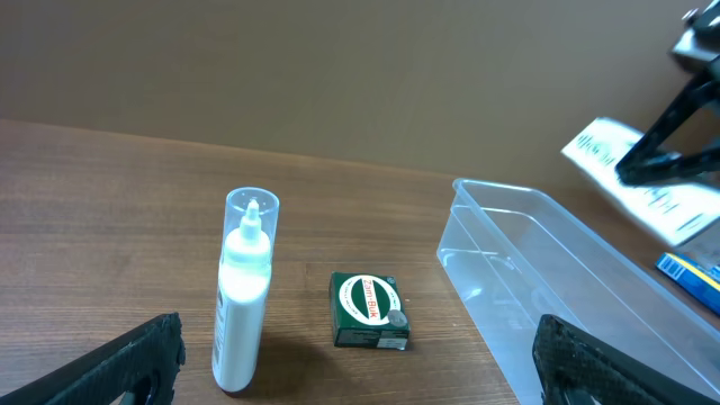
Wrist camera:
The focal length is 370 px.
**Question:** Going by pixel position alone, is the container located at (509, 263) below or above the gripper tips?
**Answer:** Above

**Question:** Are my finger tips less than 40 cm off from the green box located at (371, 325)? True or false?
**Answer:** True

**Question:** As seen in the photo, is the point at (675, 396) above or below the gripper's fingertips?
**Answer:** Below

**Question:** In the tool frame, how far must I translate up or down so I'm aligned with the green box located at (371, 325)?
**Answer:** Down: 15.0 cm

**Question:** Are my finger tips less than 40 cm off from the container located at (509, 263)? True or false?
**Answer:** True

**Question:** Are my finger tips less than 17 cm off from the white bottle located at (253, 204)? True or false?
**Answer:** True

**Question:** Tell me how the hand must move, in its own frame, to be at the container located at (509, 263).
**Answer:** Right: 12.5 cm, down: 10.9 cm and forward: 18.3 cm

